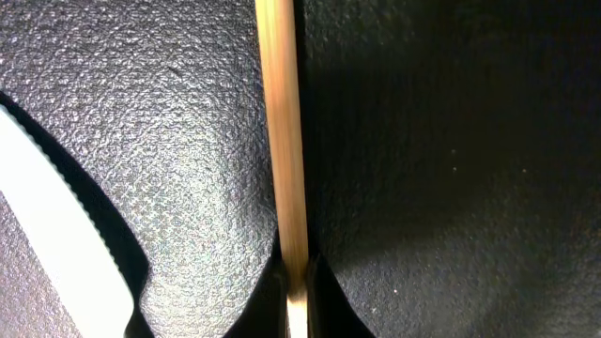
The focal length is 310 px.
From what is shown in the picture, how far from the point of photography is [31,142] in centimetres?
8.3

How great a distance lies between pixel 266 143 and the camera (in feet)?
0.271

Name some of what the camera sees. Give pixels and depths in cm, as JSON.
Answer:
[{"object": "round tray", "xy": [470, 141], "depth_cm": 8.2}]

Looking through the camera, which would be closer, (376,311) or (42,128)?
(42,128)

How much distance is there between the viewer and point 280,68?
7.2cm

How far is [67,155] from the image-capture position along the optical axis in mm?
85

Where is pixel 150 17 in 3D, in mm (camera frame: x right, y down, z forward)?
(-34, -35, 71)

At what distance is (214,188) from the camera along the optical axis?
8.8 cm

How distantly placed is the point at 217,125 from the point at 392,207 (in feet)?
0.181

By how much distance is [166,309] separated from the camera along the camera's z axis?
0.353ft

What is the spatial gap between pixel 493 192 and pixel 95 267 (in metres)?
0.127

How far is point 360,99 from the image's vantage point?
3.04 inches

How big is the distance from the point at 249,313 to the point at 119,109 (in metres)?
0.061

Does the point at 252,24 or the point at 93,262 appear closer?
the point at 252,24

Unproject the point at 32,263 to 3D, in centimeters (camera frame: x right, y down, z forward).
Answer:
(-8.8, 3.2, 10.0)

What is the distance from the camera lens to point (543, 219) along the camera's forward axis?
92 mm

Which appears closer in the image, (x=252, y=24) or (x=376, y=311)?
(x=252, y=24)

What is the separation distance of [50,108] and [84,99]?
10mm
